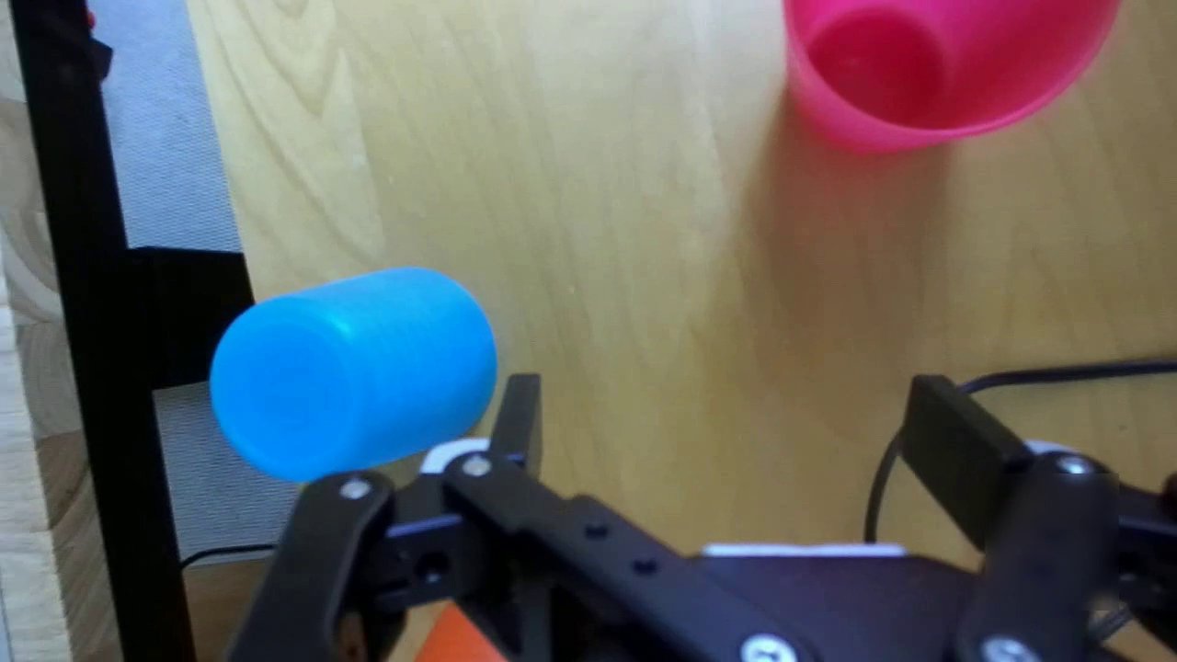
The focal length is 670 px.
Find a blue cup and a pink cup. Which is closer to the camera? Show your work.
Blue cup: at (357, 364), depth: about 19.6 cm
Pink cup: at (917, 72), depth: about 23.9 cm
Depths: 19.6 < 23.9
Answer: blue cup
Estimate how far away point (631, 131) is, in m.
0.259
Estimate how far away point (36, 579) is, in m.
0.361
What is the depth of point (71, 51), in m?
0.408
